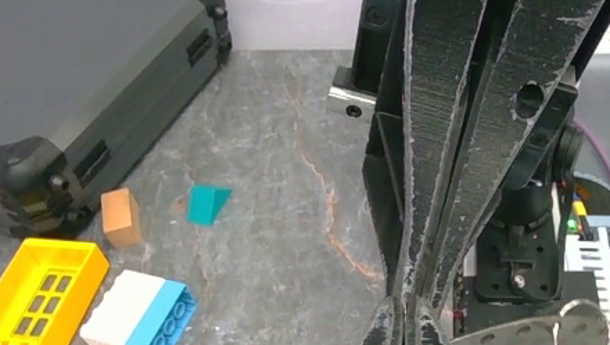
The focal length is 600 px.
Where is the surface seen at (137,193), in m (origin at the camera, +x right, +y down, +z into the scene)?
(-0.160, 0.022, 0.629)

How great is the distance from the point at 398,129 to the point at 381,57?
28 mm

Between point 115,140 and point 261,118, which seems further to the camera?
point 261,118

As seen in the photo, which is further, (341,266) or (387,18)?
(341,266)

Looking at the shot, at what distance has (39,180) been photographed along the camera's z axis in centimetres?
53.7

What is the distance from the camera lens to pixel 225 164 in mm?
641

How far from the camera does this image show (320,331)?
0.48 metres

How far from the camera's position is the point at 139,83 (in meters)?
0.62

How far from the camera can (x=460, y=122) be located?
15.8cm

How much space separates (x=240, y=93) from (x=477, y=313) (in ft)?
1.28

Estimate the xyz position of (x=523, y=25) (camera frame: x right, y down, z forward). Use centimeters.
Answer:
(5.5, -3.7, 14.7)

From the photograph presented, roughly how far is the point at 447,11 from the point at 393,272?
3.07 inches

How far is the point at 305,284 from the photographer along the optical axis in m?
0.52

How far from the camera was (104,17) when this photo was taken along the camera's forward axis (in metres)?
0.67

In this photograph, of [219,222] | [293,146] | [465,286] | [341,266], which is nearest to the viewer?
[465,286]

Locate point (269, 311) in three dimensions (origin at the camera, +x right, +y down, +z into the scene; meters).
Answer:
(-0.028, 0.115, 0.502)

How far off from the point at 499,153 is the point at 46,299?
490 mm

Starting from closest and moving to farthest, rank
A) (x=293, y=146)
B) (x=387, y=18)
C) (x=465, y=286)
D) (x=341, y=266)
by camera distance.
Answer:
(x=387, y=18)
(x=465, y=286)
(x=341, y=266)
(x=293, y=146)

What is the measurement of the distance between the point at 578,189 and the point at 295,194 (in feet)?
0.89

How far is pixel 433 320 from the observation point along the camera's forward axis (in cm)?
12.2

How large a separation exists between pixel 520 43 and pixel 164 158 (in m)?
0.55

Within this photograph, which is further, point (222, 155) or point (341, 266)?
point (222, 155)

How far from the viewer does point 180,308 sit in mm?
501
